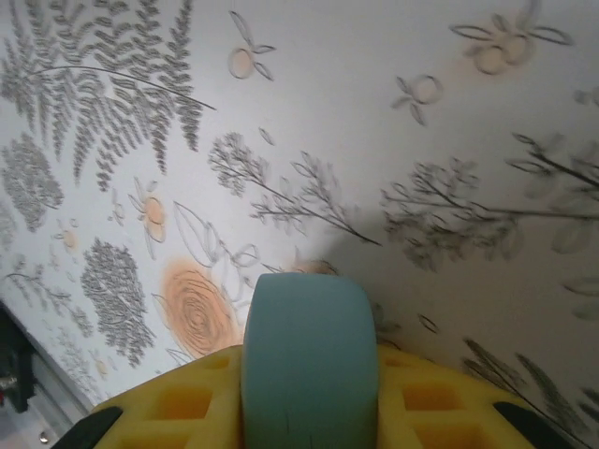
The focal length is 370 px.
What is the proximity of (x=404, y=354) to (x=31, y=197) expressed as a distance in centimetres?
21.8

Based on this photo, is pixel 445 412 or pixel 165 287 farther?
pixel 165 287

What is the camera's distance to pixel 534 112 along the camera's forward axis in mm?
66

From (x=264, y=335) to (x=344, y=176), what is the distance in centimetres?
4.3

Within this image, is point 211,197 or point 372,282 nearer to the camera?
point 372,282

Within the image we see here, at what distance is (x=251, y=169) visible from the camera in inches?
4.21

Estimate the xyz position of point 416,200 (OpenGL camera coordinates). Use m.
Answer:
(0.026, 0.005, -0.081)

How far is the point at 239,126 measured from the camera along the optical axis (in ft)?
0.35

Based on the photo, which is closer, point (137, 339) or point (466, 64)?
point (466, 64)

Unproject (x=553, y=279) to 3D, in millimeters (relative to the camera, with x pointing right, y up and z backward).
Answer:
(48, -11, -70)

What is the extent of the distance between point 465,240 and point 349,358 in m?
0.04

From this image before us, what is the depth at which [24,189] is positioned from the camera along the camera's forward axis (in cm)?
20.6

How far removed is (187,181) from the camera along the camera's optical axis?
0.408 feet

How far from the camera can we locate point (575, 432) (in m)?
0.07

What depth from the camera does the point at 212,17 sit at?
0.338 feet

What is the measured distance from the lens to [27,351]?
0.862 feet

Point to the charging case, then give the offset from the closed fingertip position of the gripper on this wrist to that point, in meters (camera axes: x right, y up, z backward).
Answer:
[309,338], offset (0.000, 0.014, 0.025)

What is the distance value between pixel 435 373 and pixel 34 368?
0.31 m
